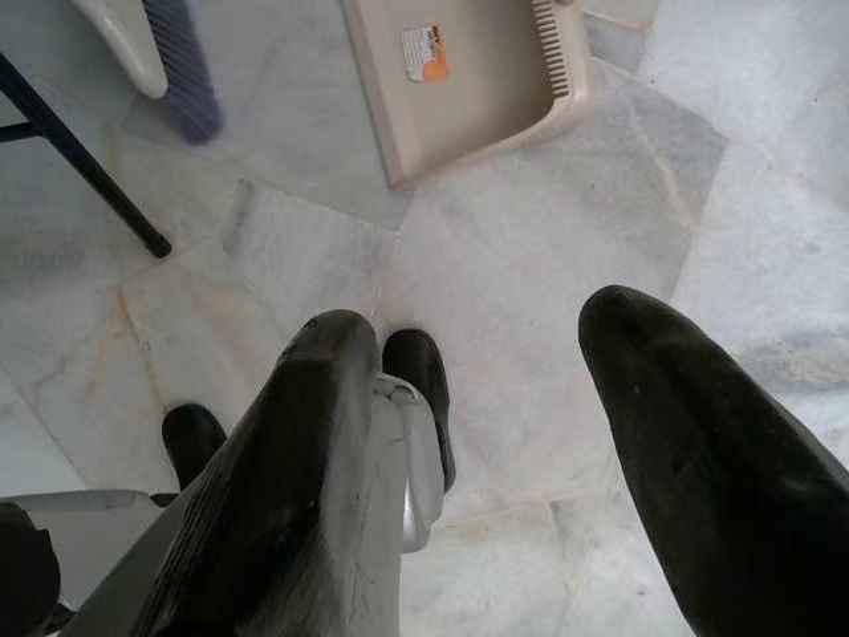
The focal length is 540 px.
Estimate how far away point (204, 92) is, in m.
0.619
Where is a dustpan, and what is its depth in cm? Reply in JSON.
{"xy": [470, 80], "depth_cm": 60.5}
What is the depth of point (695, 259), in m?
0.617
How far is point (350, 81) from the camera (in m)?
0.621
